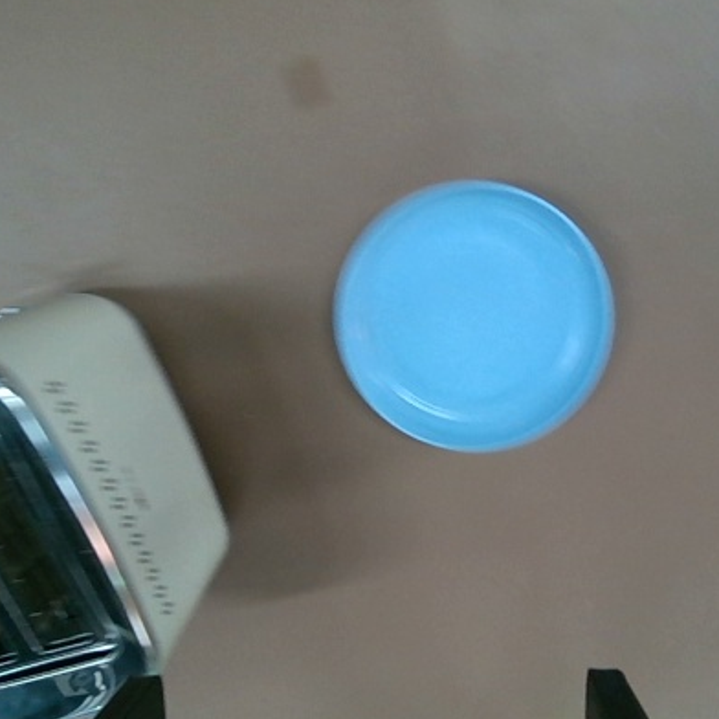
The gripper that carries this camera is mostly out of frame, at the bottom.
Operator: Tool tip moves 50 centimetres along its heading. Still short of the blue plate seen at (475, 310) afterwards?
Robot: no
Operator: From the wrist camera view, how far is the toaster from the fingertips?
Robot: roughly 30.8 centimetres
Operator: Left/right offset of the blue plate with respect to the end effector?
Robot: 4.7 centimetres right
